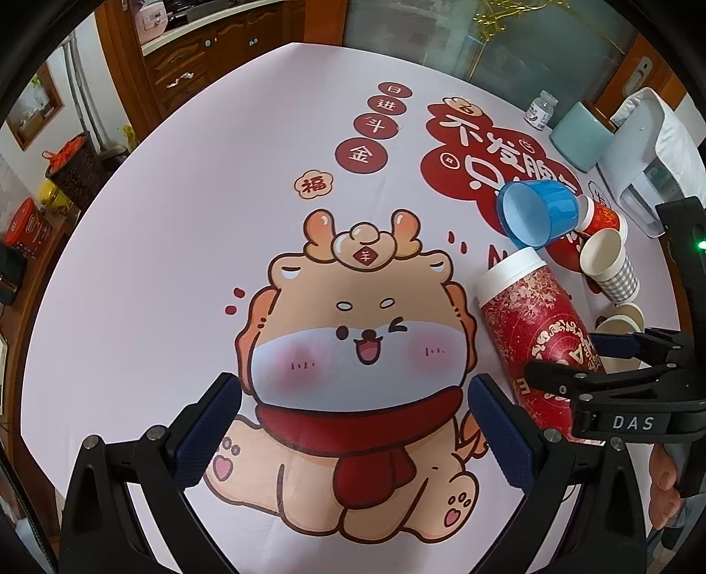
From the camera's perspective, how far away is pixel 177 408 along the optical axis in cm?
15.7

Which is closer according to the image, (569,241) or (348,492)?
(348,492)

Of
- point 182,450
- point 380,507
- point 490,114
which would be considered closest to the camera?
point 182,450

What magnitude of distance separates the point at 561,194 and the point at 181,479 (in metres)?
0.356

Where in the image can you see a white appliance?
[640,164]

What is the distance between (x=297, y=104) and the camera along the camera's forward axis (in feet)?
0.955

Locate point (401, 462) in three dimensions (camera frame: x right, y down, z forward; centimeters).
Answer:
(3.5, 11.5, 16.4)

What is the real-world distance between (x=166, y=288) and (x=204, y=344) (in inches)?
2.44

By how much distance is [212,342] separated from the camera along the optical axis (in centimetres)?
17.8

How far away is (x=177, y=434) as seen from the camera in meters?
0.066

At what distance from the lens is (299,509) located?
0.144m

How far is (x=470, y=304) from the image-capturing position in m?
0.214

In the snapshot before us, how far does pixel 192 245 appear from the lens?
20.3 centimetres

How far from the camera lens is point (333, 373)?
0.182 meters

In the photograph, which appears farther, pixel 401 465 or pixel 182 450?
pixel 401 465

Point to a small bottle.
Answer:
(541, 111)

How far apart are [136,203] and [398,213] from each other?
0.914ft

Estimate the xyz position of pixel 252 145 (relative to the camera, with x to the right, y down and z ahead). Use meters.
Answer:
(-0.110, -0.170, 0.252)

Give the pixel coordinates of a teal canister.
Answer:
(578, 141)

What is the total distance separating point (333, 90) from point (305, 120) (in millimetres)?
103
